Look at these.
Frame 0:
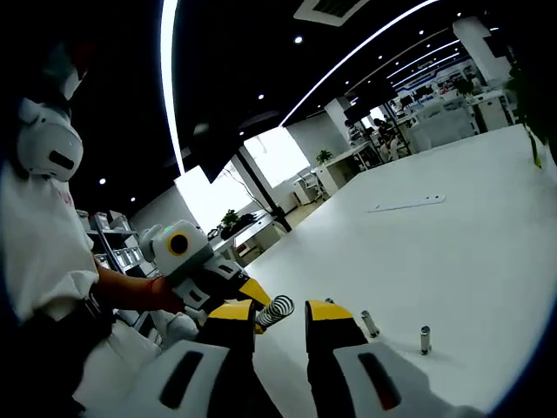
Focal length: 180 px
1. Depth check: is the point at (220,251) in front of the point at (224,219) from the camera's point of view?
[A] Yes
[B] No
A
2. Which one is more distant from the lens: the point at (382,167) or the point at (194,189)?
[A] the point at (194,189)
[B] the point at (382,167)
A
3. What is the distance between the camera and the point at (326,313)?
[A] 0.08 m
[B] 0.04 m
A
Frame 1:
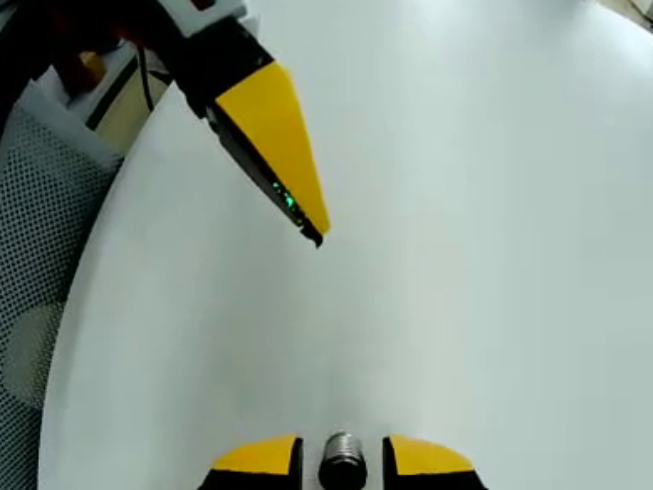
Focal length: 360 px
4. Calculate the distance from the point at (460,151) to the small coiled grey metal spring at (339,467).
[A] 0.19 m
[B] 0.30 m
A
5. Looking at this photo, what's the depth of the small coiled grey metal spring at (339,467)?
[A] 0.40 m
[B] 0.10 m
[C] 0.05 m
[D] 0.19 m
B
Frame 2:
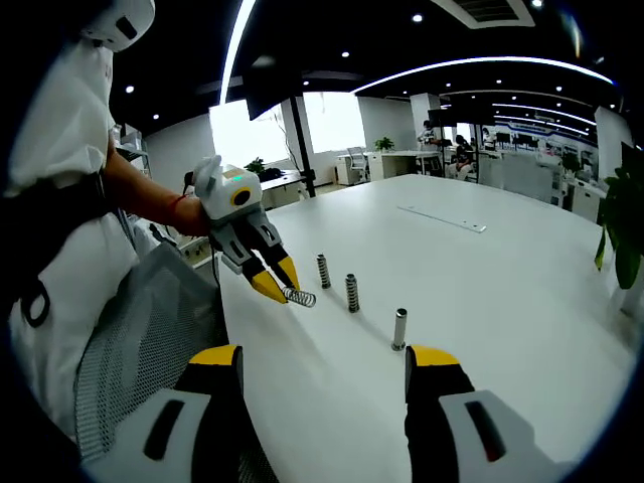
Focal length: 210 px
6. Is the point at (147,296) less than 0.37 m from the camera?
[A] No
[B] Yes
B
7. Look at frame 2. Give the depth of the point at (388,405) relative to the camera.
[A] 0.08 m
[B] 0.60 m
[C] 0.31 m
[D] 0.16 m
D
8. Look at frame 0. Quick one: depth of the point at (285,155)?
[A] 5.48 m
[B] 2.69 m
A
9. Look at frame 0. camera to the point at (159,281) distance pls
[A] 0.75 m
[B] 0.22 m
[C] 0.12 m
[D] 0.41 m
B
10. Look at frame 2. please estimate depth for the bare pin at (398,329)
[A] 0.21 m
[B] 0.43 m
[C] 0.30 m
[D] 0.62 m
A
